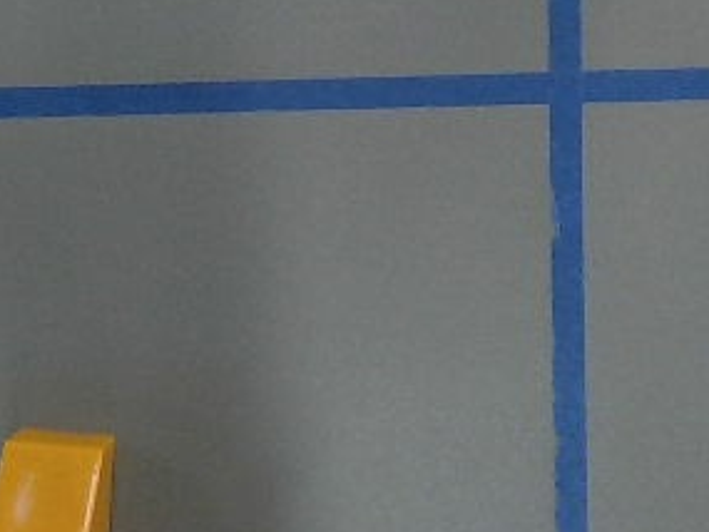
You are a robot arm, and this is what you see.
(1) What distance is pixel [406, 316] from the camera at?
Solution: ~0.367 m
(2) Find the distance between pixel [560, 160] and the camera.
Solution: ~0.364 m
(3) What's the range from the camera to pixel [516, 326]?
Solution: ~0.368 m
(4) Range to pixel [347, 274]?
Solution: ~0.366 m
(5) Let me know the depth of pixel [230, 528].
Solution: ~0.372 m
